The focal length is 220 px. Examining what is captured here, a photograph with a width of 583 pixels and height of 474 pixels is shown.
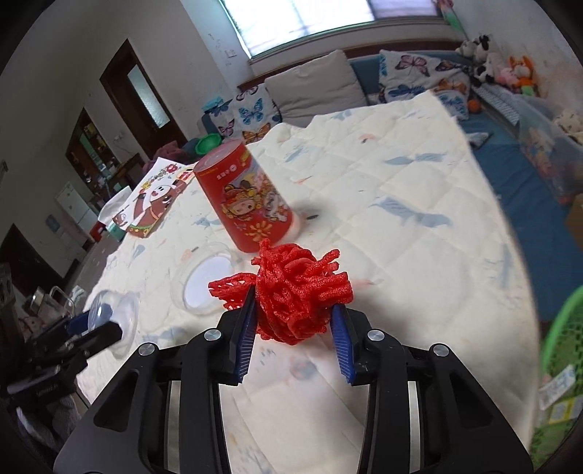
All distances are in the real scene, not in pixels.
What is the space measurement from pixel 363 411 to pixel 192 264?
0.274m

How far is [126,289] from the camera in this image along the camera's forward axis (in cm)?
33.2

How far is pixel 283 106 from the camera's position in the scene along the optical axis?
1.379 meters

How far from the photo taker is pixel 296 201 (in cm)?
29.5

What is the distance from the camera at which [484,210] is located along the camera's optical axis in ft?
0.551

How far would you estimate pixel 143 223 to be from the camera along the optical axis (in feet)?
1.560

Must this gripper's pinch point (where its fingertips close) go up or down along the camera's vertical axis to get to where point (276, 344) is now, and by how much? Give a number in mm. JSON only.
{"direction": "down", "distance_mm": 55}

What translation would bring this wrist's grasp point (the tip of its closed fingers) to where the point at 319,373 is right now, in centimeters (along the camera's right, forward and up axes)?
(1.9, 1.4, -6.5)

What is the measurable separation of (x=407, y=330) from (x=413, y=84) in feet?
4.536

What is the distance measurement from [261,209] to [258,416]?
0.185 meters

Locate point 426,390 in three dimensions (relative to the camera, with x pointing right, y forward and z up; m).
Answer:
(0.044, 0.051, -0.051)

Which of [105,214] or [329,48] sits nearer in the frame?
[105,214]

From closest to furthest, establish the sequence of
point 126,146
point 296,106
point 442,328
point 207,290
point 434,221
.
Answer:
point 442,328, point 434,221, point 207,290, point 296,106, point 126,146

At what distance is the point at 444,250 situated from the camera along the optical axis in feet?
0.544

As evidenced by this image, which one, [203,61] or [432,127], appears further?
[203,61]

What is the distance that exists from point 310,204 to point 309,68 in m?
1.353

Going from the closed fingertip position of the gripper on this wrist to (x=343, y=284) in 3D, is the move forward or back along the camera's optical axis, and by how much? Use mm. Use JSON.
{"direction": "back", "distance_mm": 30}

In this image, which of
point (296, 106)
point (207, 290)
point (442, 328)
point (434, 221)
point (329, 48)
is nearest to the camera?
point (442, 328)

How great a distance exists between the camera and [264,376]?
155 mm

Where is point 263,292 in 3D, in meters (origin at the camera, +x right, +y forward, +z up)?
(-0.014, 0.104, -0.027)

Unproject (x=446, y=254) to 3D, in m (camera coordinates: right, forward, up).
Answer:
(0.134, 0.163, -0.017)

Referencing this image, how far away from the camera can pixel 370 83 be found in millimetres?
1134

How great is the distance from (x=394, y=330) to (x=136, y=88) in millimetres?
3292

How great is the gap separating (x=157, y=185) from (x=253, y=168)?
489 millimetres

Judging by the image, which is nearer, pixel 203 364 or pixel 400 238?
pixel 203 364

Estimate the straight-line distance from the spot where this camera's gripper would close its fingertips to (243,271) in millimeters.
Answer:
128

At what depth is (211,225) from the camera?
34.2 centimetres
